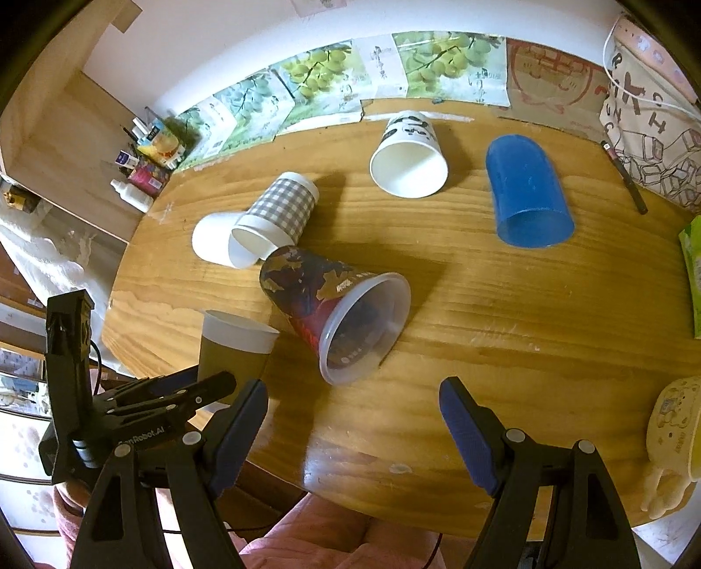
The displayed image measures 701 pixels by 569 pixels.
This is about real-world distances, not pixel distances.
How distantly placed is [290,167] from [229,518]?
1164 millimetres

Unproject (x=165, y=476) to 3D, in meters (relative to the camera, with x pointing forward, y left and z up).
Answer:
(0.057, 0.059, -0.053)

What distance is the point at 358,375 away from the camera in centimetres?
20.4

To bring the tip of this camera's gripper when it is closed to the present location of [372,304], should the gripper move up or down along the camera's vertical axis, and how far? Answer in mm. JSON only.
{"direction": "up", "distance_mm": 40}

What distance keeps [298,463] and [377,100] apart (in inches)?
18.99

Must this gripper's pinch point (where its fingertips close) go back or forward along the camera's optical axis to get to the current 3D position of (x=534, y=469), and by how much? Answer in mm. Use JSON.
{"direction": "back", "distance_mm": 73}

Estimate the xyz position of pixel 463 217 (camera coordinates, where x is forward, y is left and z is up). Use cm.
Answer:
(23.4, -10.4, 8.8)

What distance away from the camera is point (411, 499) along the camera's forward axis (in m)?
0.185

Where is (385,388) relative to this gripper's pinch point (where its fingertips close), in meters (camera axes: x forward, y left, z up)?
(0.090, -0.025, -0.030)

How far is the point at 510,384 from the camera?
0.611ft

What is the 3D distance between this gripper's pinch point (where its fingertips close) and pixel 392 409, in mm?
100

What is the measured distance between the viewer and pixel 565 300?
0.605ft

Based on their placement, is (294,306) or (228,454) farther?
(294,306)

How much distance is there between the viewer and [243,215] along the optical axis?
0.784 feet

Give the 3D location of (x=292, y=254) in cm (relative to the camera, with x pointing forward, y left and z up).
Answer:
(21.4, 5.1, 4.5)

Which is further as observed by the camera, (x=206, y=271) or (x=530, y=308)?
(x=206, y=271)

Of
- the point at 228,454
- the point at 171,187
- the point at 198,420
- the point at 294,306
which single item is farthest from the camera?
the point at 171,187

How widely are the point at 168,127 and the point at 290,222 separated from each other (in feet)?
1.860

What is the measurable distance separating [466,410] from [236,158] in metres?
0.494

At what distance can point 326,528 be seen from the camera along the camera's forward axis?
31.9 centimetres

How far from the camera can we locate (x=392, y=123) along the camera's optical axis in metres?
0.225

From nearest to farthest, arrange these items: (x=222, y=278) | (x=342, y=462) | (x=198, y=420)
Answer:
(x=342, y=462), (x=198, y=420), (x=222, y=278)

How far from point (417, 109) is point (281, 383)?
0.383m

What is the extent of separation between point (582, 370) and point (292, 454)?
0.275 meters

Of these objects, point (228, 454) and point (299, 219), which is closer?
point (228, 454)

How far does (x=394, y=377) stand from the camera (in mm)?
219

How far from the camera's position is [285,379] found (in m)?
0.250
